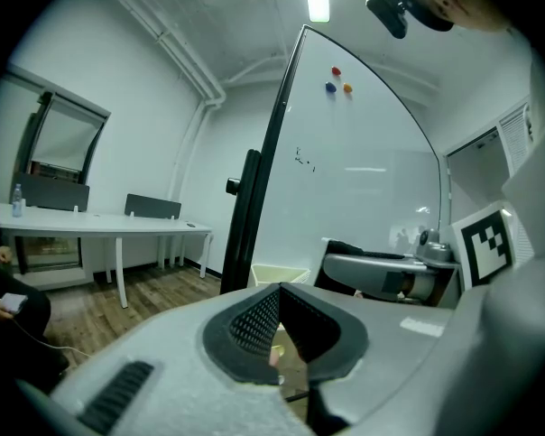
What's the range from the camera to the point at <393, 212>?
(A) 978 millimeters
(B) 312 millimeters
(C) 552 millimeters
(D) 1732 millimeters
B
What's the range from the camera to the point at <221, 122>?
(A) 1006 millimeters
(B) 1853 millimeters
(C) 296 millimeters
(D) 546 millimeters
B
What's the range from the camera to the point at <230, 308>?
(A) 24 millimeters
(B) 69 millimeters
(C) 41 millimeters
B
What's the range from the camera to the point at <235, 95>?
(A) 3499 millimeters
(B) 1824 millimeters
B
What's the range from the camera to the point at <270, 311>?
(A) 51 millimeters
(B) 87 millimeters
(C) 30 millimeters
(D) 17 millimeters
B
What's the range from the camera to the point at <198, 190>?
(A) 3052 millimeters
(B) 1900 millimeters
B
